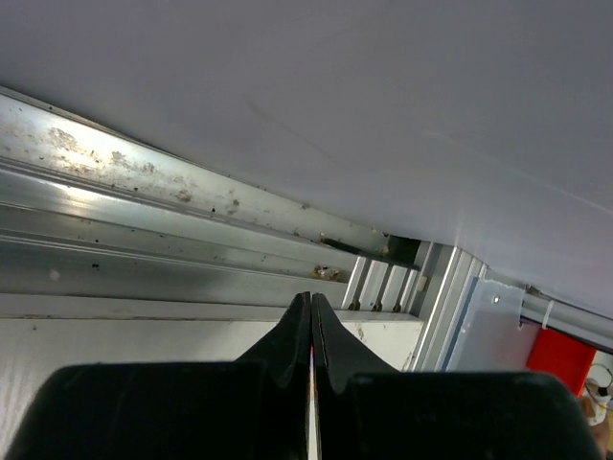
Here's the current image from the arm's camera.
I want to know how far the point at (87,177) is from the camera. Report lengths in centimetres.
Approx. 14.1 cm.

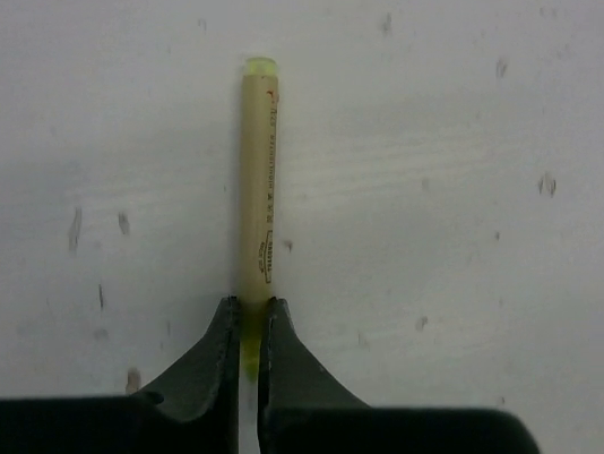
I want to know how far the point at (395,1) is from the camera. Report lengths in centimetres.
Approx. 14.8 cm.

